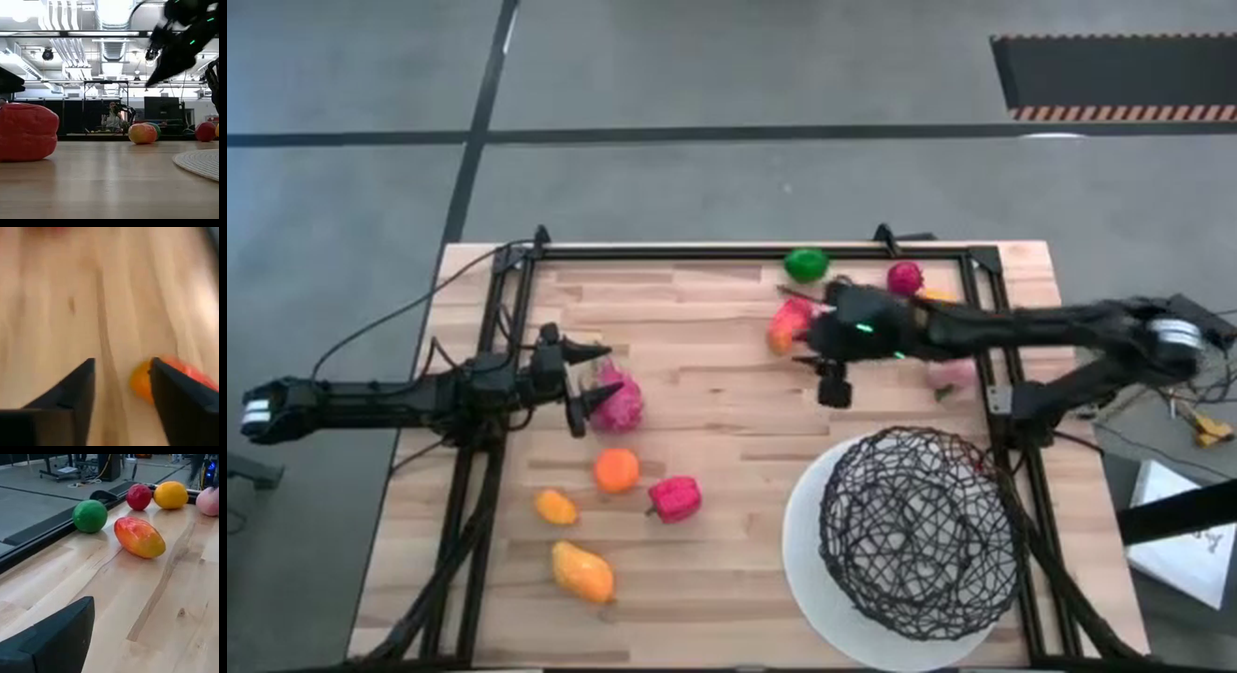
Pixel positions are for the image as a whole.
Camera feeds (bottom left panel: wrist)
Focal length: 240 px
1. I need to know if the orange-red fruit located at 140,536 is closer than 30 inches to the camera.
yes
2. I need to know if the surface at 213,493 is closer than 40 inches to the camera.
yes
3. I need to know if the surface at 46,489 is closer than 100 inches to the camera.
no
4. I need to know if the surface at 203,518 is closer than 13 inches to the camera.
no
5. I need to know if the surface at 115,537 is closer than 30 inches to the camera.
yes
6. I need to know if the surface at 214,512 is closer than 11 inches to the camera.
no
